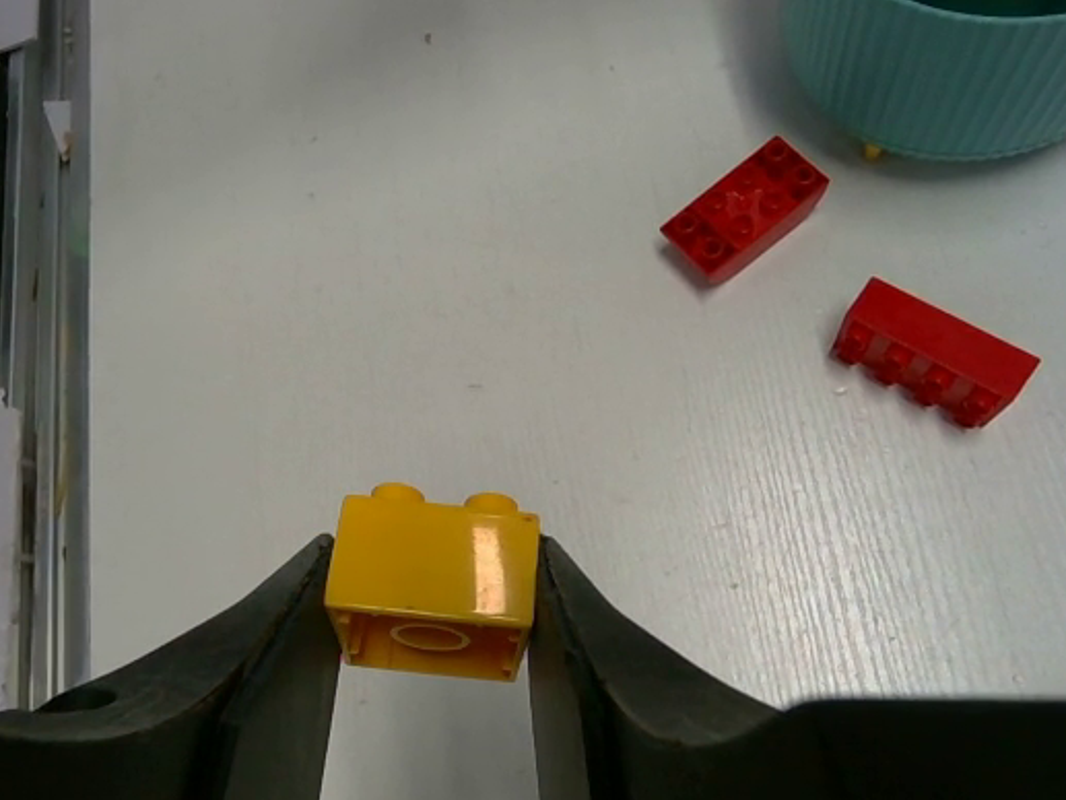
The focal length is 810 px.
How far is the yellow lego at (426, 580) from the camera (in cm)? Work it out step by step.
True span ≈ 3.1 cm
Opposite edges: (330, 571), (533, 590)
Span in pixels = √((533 − 330)² + (590 − 571)²) = 204 px
Depth = focal length × true span / span in pixels = 810 × 3.1 / 204 = 12.3 cm
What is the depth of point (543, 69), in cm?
40.0
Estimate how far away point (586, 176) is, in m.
0.38
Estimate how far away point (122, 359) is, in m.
0.42
